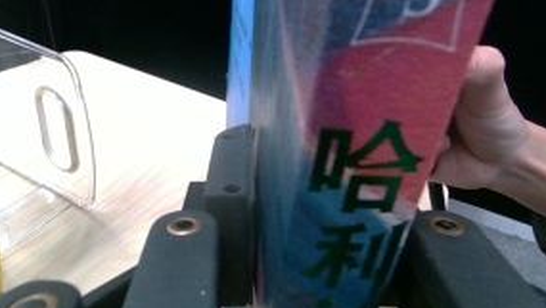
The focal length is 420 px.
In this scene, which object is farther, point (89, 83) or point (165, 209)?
point (89, 83)

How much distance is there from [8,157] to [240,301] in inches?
15.41

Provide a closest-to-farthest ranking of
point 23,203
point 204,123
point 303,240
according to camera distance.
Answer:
1. point 303,240
2. point 23,203
3. point 204,123

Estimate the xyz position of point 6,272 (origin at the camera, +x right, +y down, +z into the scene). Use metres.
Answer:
(-0.199, 0.089, 0.301)

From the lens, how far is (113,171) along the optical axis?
0.423m

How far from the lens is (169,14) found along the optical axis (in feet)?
3.777

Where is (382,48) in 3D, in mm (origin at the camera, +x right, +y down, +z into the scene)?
(12, -12, 48)

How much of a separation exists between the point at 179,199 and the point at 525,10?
2.626ft

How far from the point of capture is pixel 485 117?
252 millimetres

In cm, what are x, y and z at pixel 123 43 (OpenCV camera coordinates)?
(-47.8, -35.5, 128.6)

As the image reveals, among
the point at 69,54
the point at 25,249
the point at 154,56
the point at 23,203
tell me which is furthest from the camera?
the point at 154,56

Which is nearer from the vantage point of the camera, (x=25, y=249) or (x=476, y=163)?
(x=476, y=163)

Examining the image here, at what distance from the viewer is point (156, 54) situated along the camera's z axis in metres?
1.239

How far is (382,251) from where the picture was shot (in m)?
0.065

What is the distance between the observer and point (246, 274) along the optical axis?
0.084m

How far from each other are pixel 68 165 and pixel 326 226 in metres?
0.340

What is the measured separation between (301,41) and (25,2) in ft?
5.285

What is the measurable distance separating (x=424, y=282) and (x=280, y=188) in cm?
2.8

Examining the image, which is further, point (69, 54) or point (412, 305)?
point (69, 54)

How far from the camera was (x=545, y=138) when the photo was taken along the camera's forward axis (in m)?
0.283

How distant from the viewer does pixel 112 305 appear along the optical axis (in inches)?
2.67

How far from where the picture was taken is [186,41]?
1164mm

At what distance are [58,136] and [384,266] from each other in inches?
13.09
